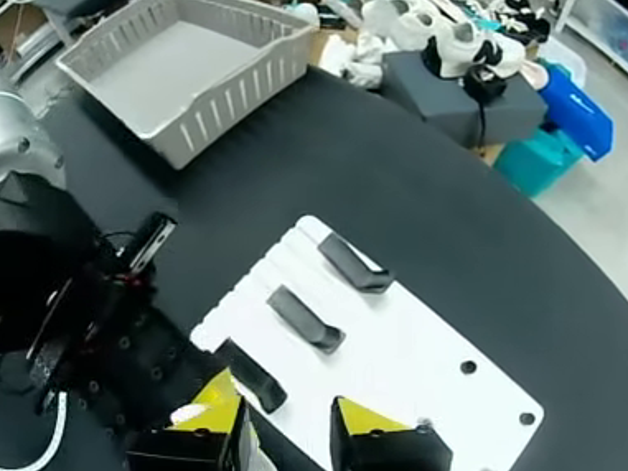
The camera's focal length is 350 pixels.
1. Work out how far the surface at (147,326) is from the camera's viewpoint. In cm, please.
13.1 centimetres
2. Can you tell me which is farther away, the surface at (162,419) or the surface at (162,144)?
the surface at (162,144)
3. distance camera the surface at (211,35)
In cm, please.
48.9 centimetres
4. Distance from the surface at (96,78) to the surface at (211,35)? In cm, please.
21.2 centimetres
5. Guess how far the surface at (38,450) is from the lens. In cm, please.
23.1 centimetres
